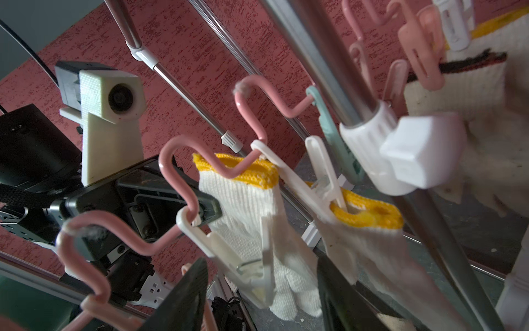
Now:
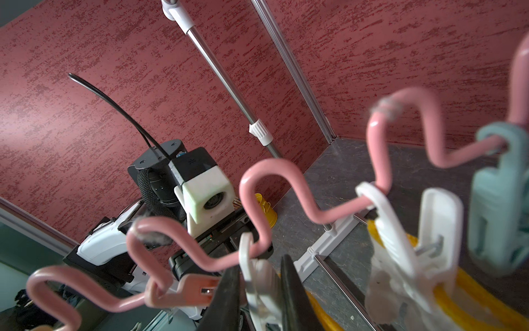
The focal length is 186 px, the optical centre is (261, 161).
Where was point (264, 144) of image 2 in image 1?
[235, 151]
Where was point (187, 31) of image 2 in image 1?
[153, 67]
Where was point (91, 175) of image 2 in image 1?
hidden
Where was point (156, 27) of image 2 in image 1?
[131, 68]
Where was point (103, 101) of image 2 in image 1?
hidden
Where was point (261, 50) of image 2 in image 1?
[230, 73]
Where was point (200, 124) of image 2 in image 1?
[183, 147]
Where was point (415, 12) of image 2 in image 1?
[344, 23]
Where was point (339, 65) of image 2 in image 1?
[299, 75]
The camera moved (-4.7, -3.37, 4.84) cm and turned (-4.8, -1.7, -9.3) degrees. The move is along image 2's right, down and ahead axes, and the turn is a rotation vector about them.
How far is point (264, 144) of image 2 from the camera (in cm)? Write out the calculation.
Match in image 1: (235, 151)
Lens distortion: small
Corrected for the turn = (235, 151) rotated by (4.8, 1.7, 9.3) degrees = (244, 132)
Shift in x = 244 − 264 = -20 px
Pixels from centre = 244 − 261 = -17 px
Depth = (focal length × move right − pixels from centre × move ahead) / shift = (186 × (-4.7) − (-17) × 4.84) / (-20) = (-874.2 − (-82.28)) / (-20) = -791.92 / (-20) = 39.6 cm
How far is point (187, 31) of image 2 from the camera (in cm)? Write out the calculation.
Match in image 1: (153, 67)
Lens distortion: small, but non-square pixels can throw off triangulation
Depth ≈ 30.3 cm
